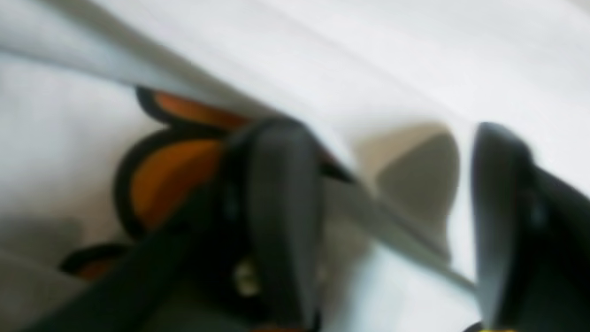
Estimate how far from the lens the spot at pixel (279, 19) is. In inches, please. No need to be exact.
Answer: 5 in.
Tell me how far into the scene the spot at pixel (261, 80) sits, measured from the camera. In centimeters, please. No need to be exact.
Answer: 12 cm.
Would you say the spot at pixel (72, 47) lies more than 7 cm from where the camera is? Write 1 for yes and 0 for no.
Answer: 1
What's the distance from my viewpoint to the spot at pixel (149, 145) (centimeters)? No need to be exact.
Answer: 12 cm.
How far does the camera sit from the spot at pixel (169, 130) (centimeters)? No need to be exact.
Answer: 12 cm.
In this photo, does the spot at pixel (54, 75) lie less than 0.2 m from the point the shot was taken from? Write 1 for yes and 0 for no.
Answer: 1
